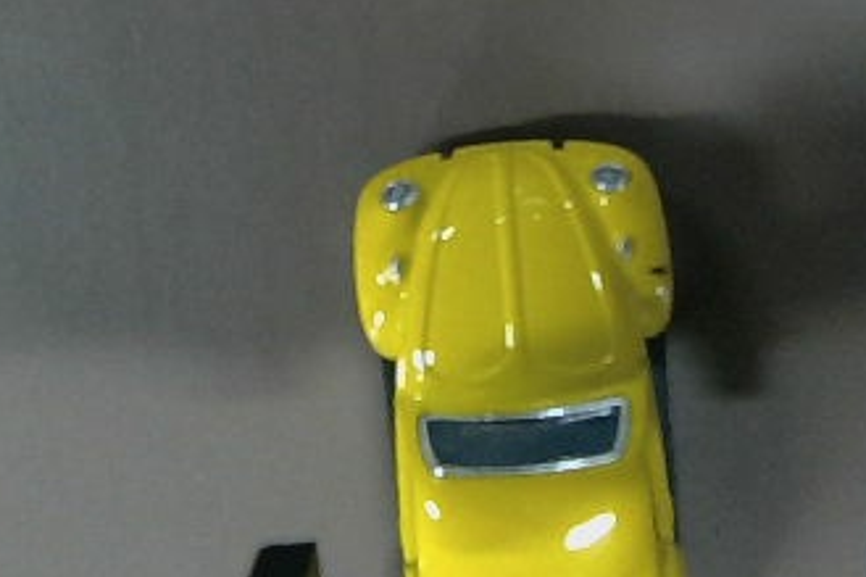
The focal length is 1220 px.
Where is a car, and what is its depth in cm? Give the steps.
Position in the image: (514, 285)
Endpoints: (394, 469), (667, 446)
Apparent size = sqrt((667 - 394)**2 + (469 - 446)**2) = 274 px
True size ~ 4.1 cm
Depth = focal length * true size / apparent size = 1220 * 4.1 / 274 = 18.3 cm
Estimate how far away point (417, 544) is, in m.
0.18
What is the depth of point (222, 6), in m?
0.20
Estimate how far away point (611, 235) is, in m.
0.18
